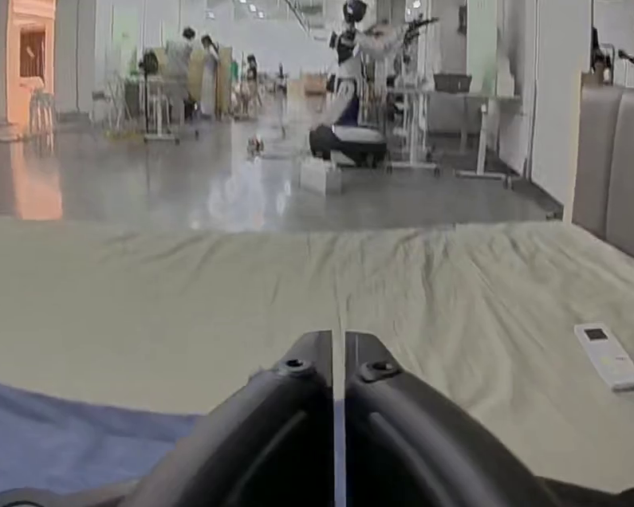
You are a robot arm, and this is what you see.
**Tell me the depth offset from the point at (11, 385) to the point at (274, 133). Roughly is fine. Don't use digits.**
Five hundred seventeen centimetres.

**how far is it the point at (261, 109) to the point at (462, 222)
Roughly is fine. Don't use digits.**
Four hundred seventy-eight centimetres.

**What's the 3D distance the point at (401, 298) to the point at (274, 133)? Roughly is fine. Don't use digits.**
Five hundred twenty-one centimetres.

